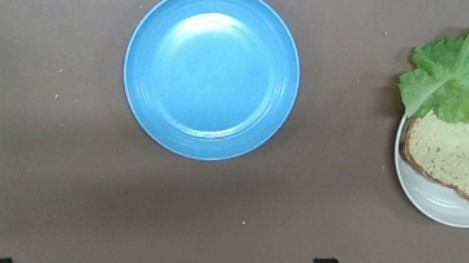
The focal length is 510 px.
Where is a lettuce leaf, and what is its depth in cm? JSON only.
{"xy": [460, 81], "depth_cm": 57.5}
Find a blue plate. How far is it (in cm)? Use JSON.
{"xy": [211, 65], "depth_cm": 58.6}
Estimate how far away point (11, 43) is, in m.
0.57
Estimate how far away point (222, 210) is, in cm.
61.2
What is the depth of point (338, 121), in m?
0.61
